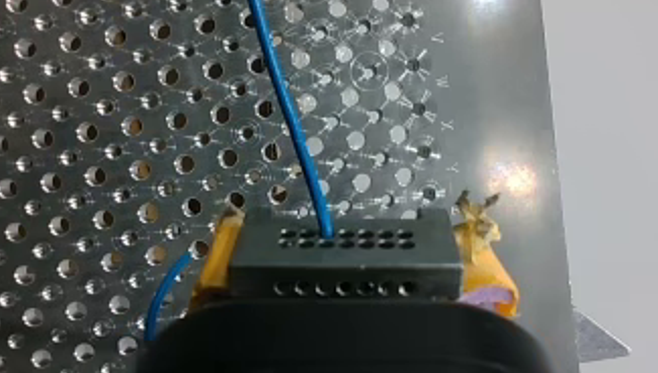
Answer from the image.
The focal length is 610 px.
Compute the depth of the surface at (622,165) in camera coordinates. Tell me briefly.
The surface at (622,165) sits about 31.4 cm away.
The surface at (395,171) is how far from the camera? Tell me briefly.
The depth is 30.0 cm.
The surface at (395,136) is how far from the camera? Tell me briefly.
The depth is 29.8 cm.
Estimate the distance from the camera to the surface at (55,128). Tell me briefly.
That's 29.0 cm.
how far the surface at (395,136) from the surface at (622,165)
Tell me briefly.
I get 12.1 cm.
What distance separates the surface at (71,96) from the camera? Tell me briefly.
Somewhere near 28.9 cm.
